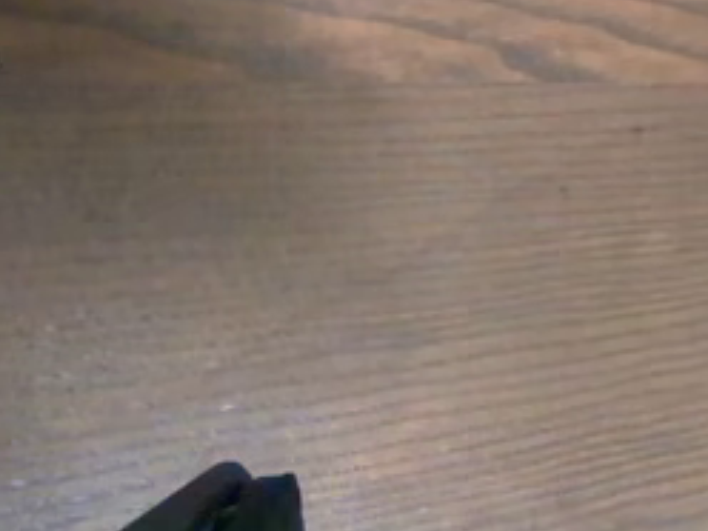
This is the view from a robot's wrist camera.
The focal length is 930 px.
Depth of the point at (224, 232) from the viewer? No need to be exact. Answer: 10 inches
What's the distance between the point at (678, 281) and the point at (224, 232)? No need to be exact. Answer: 6 inches
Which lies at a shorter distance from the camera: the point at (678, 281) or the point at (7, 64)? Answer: the point at (7, 64)
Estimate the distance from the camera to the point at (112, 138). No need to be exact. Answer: 10 inches
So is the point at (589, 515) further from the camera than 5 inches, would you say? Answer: yes
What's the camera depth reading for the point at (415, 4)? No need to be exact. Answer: 11 inches
